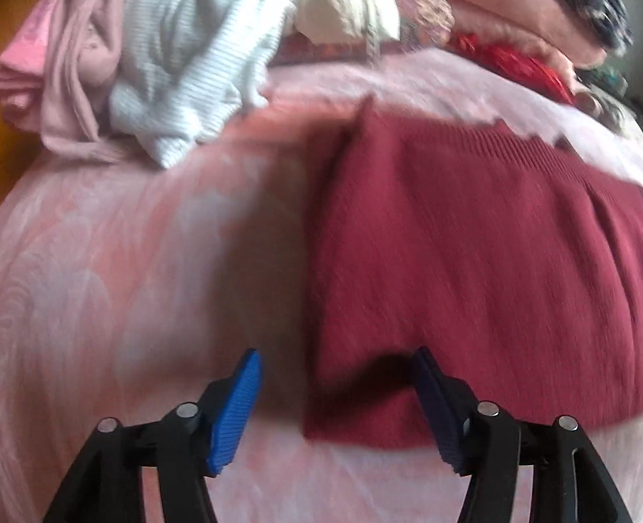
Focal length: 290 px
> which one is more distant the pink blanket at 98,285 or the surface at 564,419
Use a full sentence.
Of the pink blanket at 98,285 and the surface at 564,419, the more distant from the viewpoint is the pink blanket at 98,285.
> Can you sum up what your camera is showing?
A folded maroon knit garment lies on a pink and white patterned cloth, with more clothes piled behind it and two open black gripper jaws in front.
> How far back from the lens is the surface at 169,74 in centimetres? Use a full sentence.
The estimated depth of the surface at 169,74 from the camera is 22.7cm.
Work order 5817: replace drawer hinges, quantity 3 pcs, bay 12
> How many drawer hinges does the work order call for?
3 pcs
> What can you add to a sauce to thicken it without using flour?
A cornstarch slurry
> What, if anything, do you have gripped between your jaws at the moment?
Nothing, the jaws are open
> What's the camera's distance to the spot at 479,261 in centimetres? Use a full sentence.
Along the camera's viewing axis, the spot at 479,261 is 15.5cm out.
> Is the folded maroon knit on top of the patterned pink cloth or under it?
On
